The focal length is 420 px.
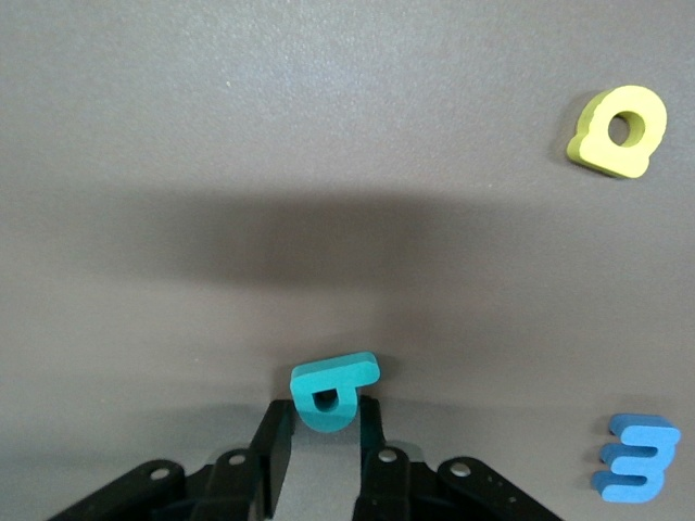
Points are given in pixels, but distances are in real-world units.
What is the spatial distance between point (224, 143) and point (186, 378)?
0.082m

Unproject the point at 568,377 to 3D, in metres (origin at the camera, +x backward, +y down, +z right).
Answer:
(-0.156, 0.042, 0.081)

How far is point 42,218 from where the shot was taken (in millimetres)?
131

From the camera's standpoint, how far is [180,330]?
0.470 feet

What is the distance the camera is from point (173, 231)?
0.134 m

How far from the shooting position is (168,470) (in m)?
0.109

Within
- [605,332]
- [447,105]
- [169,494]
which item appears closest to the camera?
[169,494]

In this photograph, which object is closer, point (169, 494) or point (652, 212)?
point (169, 494)

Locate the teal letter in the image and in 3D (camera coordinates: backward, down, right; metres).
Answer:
[333, 389], at (-0.151, 0.044, -0.006)

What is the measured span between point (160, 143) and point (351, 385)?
0.098 meters

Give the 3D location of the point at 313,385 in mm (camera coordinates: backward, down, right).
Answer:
(-143, 41, -13)

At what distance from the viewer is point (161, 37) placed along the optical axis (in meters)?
0.119

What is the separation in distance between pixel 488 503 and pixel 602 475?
4.09 inches

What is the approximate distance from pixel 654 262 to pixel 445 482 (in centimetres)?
10.6

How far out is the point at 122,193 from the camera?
0.426 ft

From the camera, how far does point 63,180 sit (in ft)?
0.420

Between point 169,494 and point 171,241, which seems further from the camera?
point 171,241

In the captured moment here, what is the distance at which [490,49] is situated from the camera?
0.123 meters
